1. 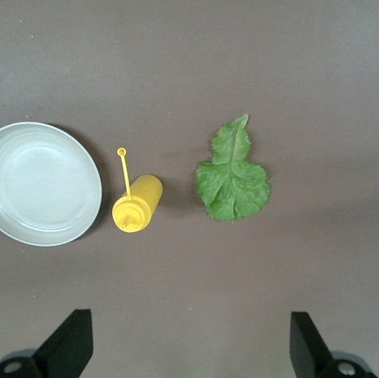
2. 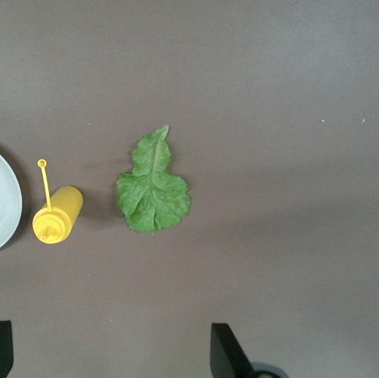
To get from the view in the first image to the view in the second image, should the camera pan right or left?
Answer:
right
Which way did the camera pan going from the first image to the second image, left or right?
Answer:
right
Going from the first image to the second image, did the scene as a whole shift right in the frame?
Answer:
no
